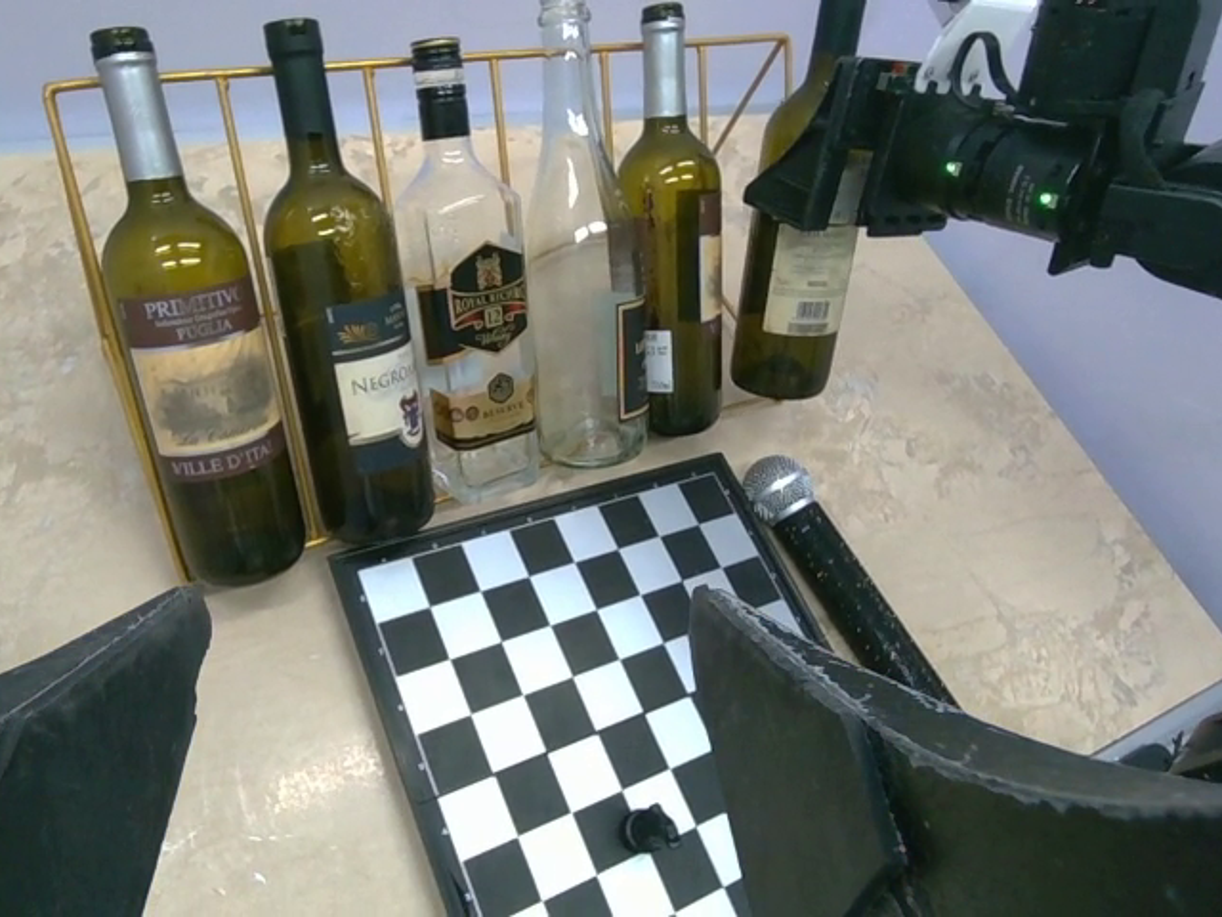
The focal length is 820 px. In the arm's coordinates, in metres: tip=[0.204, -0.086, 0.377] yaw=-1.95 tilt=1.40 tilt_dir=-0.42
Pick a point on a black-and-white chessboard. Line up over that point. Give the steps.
Black-and-white chessboard: at (516, 612)
Where the gripper would land: (309, 844)
Error right in the picture ≈ 0.114 m
Error up in the picture ≈ 0.139 m
Picture right, in the arm's axes = (cos(yaw), sin(yaw)) = (cos(-1.95), sin(-1.95)) = (-0.370, -0.929)
Picture up, in the arm's axes = (-sin(yaw), cos(yaw)) = (0.929, -0.370)
Move = error right × picture right + error up × picture up = 0.114 × (-0.370, -0.929) + 0.139 × (0.929, -0.370) = (0.087, -0.157) m
Target = tip + move = (0.204, -0.086) + (0.087, -0.157) = (0.291, -0.243) m
Length of the move = √(0.087² + (-0.157)²) = 0.179 m
Lined up already (within 0.02 m)? 0.179 ≥ 0.02, so no
